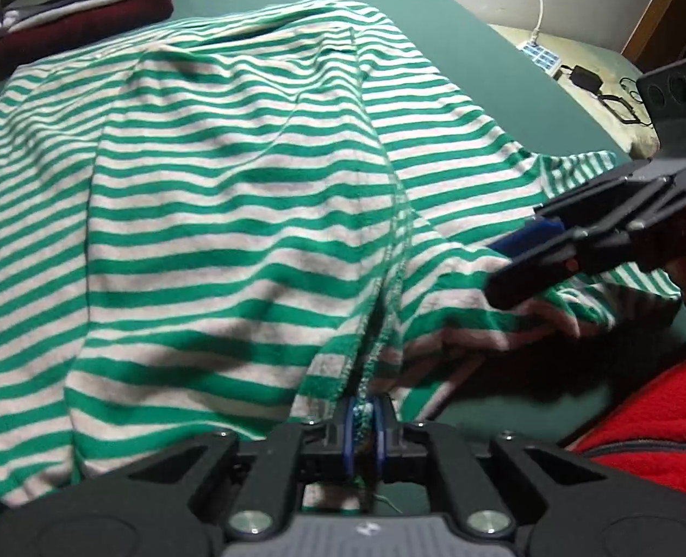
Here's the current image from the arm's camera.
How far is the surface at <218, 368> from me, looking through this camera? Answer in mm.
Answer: 167 mm.
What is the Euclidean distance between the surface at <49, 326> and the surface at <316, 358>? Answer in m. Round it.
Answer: 0.16 m.
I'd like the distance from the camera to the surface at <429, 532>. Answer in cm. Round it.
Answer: 5 cm.
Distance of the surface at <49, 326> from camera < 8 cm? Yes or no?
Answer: No.
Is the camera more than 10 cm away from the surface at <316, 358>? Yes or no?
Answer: Yes.
